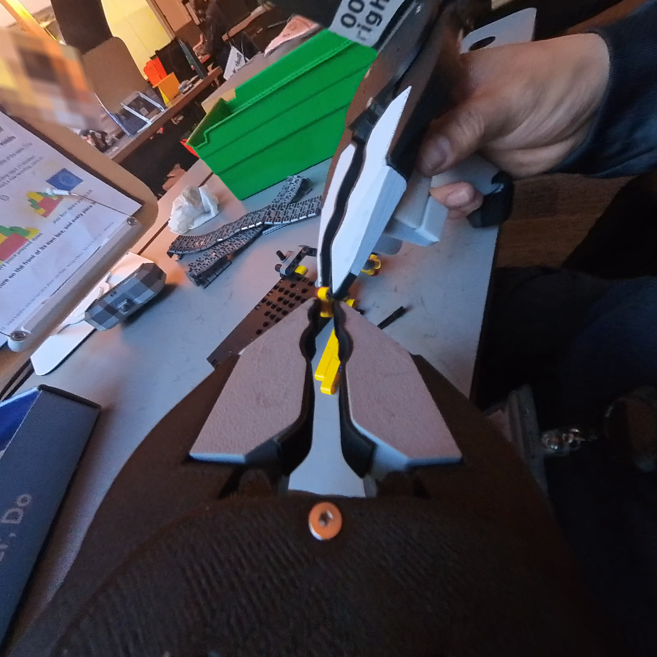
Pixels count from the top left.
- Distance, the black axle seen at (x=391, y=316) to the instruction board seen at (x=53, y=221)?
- Straight line: 44.0 centimeters.
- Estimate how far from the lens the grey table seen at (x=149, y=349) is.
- 32.3 centimeters from the camera.
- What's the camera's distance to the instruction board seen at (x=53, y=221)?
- It's about 34.9 centimeters away.
